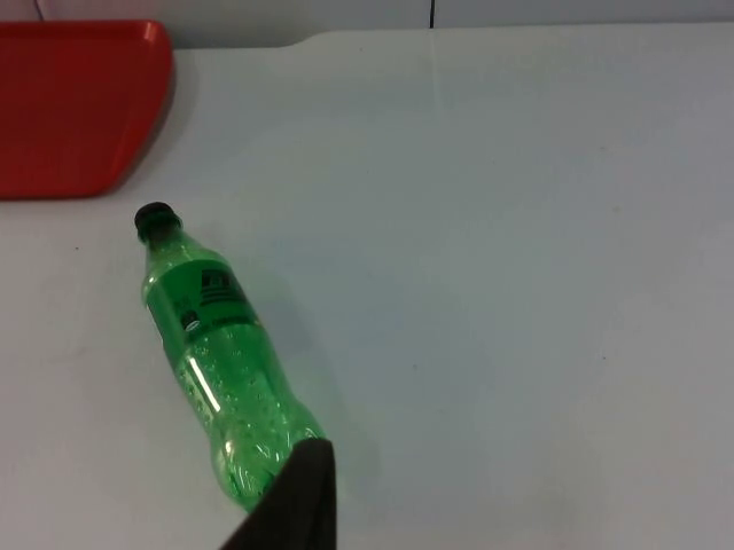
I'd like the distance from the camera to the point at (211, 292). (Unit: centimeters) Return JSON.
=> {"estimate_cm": 42.7}
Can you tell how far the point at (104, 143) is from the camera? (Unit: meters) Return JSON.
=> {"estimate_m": 0.606}
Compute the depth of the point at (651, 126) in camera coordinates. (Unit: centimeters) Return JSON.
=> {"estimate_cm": 61.3}
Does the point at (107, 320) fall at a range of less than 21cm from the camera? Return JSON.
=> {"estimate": false}
